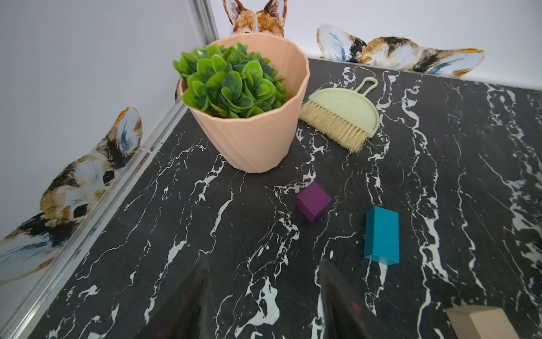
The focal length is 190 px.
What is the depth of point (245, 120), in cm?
16.7
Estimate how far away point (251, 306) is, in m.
0.201
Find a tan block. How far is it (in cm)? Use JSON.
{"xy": [480, 321], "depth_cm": 15.6}
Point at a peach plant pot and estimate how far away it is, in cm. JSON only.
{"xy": [255, 138], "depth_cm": 19.2}
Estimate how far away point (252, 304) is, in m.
0.202
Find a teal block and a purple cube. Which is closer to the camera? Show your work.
Teal block: at (380, 234), depth ~ 20.0 cm
Purple cube: at (313, 200), depth ~ 22.1 cm
Comparison: 20.0 < 22.1
Closer to the camera: teal block
